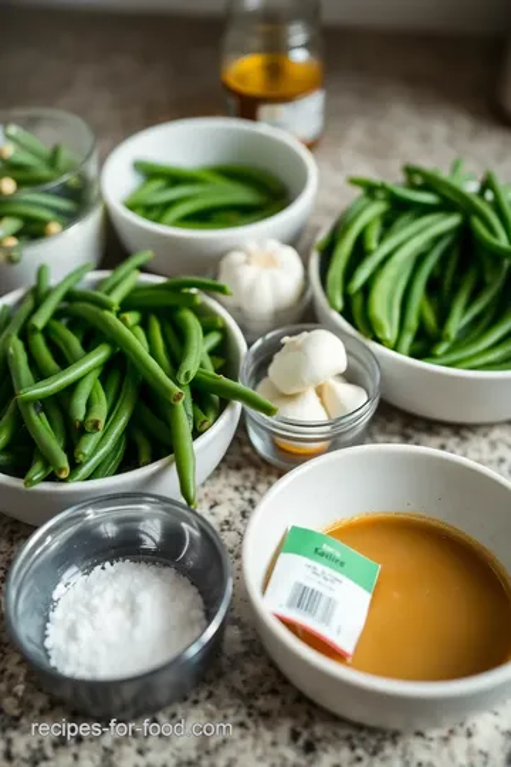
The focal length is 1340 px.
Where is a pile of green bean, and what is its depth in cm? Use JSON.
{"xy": [206, 195], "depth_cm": 91.0}
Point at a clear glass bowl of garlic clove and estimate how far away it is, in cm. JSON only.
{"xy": [310, 392], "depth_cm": 77.6}
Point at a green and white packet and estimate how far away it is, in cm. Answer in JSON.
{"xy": [322, 588], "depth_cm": 68.3}
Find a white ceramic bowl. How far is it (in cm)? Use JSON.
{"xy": [195, 155], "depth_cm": 95.1}
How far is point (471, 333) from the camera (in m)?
0.810
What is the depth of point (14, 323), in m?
0.788
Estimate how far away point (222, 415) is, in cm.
75.2
